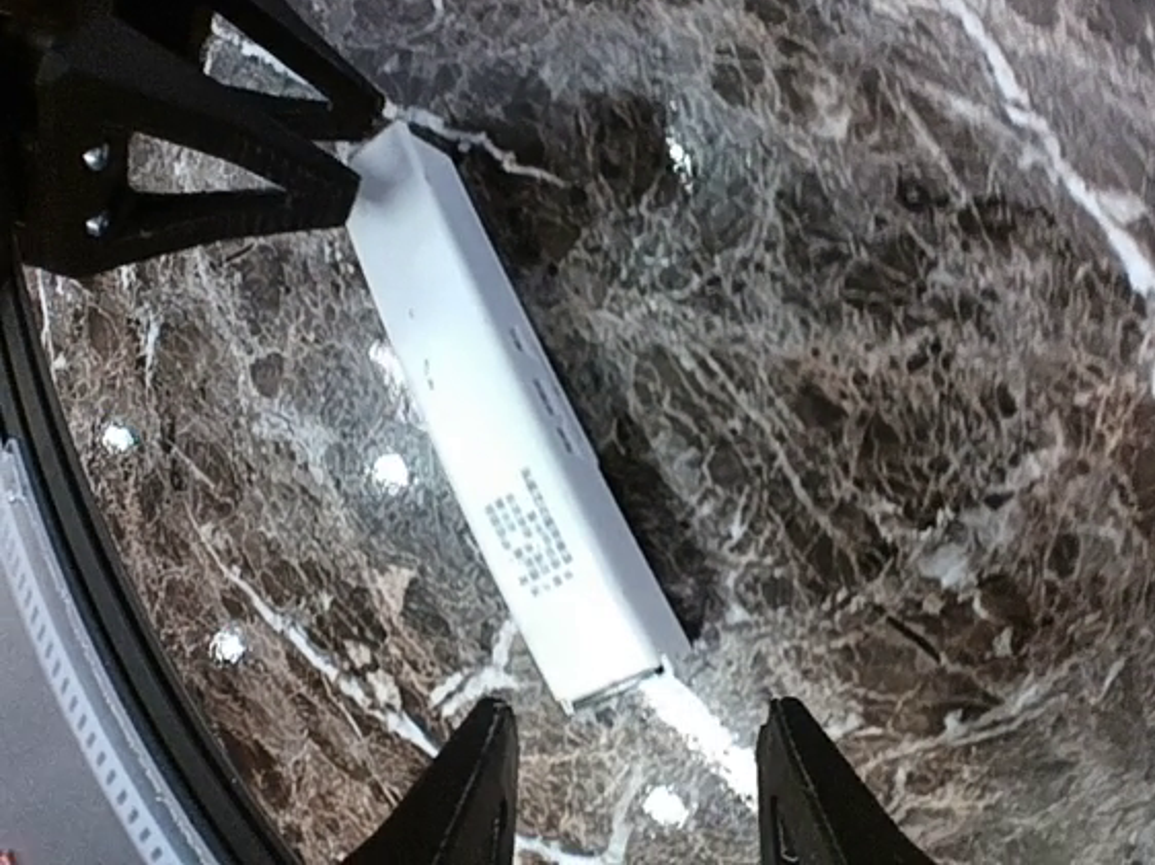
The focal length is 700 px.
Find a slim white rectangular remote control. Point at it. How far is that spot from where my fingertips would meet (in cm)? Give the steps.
Where the fingertips would meet: pixel (641, 730), depth ≈ 9.4 cm
Slim white rectangular remote control: pixel (597, 619), depth ≈ 14.5 cm
Forward = object depth - fingertip depth = 14.5 - 9.4 = 5.1 cm
Right of the fingertips ≈ -0.9 cm
Down from the fingertips ≈ 0.1 cm
Distance = √(forward² + right² + down²) = √(5.1² + (-0.9)² + 0.1²) = 5.2 cm
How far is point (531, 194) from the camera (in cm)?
18.8
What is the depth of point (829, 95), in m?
0.16
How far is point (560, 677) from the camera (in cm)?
14.7
